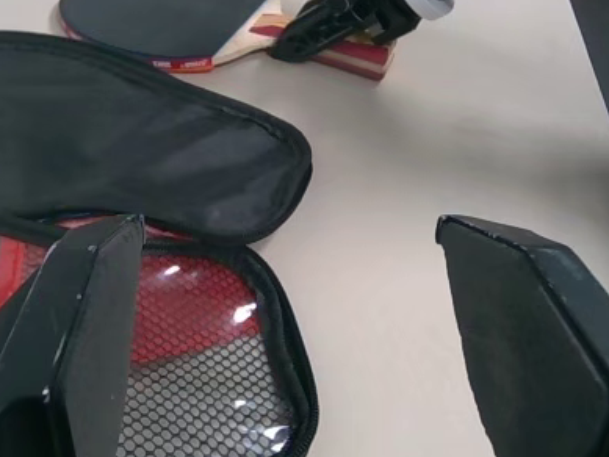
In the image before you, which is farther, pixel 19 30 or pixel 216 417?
pixel 19 30

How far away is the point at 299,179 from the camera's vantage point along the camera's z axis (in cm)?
32.5

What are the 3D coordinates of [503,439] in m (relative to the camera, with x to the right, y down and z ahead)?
(0.025, 0.027, 0.084)

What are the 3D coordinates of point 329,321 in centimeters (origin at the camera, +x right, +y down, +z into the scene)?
(1.0, 4.0, 27.6)

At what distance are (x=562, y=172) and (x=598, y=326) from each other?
323 mm

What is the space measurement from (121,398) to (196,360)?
17.2cm

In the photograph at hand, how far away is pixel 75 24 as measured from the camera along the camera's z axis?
417mm

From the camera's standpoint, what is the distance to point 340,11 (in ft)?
1.232

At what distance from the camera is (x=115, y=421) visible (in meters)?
0.078

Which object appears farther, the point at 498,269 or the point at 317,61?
the point at 317,61

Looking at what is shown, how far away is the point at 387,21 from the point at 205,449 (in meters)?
0.271

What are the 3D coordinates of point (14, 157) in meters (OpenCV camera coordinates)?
(-0.154, -0.037, 0.312)

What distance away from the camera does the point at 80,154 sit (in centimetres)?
32.1

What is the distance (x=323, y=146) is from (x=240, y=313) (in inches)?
5.15

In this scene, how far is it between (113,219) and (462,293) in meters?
0.055

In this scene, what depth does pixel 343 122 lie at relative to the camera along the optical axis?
379 mm

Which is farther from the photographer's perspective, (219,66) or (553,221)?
(219,66)

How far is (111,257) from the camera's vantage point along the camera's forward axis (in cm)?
8.0

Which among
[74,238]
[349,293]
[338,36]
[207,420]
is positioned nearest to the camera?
[74,238]

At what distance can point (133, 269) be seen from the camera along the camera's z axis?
0.093m

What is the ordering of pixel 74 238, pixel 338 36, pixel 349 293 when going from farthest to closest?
1. pixel 338 36
2. pixel 349 293
3. pixel 74 238

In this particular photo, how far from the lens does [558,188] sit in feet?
1.176

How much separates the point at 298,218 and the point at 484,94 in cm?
17.8
